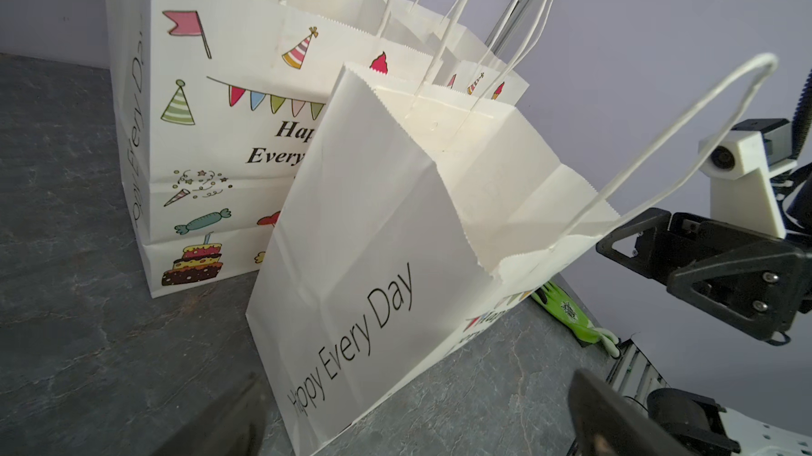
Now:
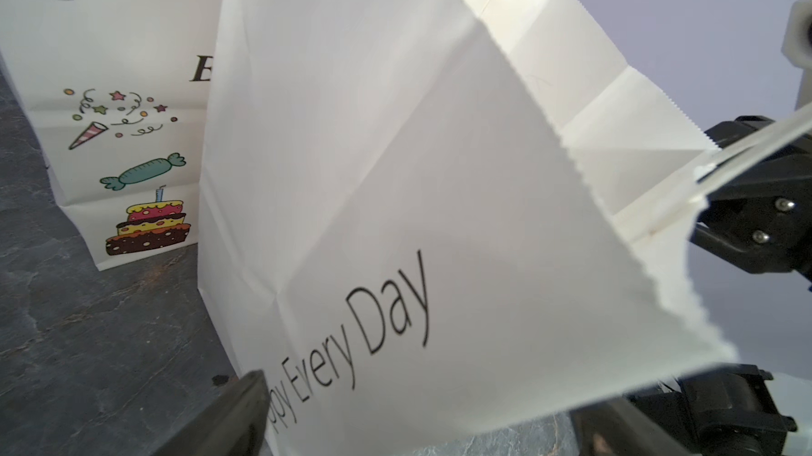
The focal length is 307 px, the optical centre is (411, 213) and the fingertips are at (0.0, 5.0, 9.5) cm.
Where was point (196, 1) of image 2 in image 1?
[257, 119]
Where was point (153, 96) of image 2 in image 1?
[221, 172]
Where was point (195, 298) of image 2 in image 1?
[222, 321]
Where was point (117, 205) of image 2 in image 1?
[180, 245]
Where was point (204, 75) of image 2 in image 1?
[254, 160]
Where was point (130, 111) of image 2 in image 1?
[205, 182]
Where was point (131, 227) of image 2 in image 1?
[182, 263]
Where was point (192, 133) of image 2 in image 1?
[241, 195]
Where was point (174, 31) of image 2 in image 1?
[241, 135]
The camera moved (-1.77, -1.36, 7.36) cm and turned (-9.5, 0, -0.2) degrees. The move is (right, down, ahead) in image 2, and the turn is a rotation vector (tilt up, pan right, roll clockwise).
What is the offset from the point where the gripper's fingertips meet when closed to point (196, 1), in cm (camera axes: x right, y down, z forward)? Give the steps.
Same point in image 1: (257, 119)
Lens distortion: small
With the camera's turn undone = (257, 119) rotated by (9.5, 0, 0.2) degrees = (247, 59)
Parallax in y = 59 − 1 = 58 px
Pixels from centre = 59 − 213 = -154 px
Depth = (focal length × move down − pixels from centre × move ahead) ÷ parallax = (307 × (-1.36) − (-154) × 7.36) ÷ 58 = (-417.52 − (-1133.44)) ÷ 58 = 715.92 ÷ 58 = 12.3 cm
Right of the camera ≈ -8.6 cm
Down from the camera ≈ -8.0 cm
Offset = (right, down, depth) − fingertips = (-8.6, -8.0, 12.3) − (0.0, 5.0, 9.5) = (-8.6, -13.0, 2.8) cm
If I closed now, would that point be between the fingertips? no
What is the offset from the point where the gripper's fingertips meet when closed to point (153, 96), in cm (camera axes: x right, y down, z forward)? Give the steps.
Same point in image 1: (221, 172)
Lens distortion: small
With the camera's turn undone = (221, 172) rotated by (9.5, 0, 0.2) degrees = (214, 118)
Parallax in x = 214 − 153 = 61 px
Pixels from centre = 214 − 411 = -197 px
Depth = (focal length × move right − pixels from centre × move ahead) ÷ parallax = (307 × (-1.77) − (-197) × 7.36) ÷ 61 = (-543.39 − (-1449.92)) ÷ 61 = 906.53 ÷ 61 = 14.9 cm
Right of the camera ≈ -12.6 cm
Down from the camera ≈ -5.3 cm
Offset = (right, down, depth) − fingertips = (-12.6, -5.3, 14.9) − (0.0, 5.0, 9.5) = (-12.6, -10.3, 5.4) cm
If I closed now, would that point be between the fingertips? no
